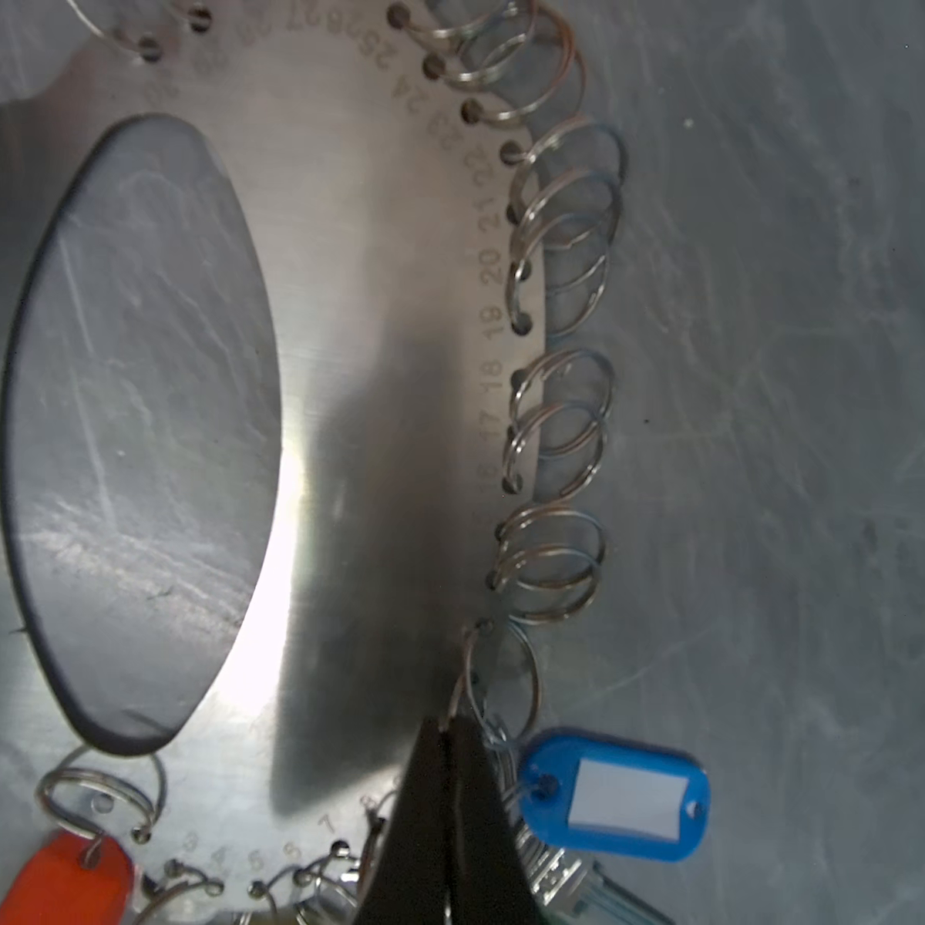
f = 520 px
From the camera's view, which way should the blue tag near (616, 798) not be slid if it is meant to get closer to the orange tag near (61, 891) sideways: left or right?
right

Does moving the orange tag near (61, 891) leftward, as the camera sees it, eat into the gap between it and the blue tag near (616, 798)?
no

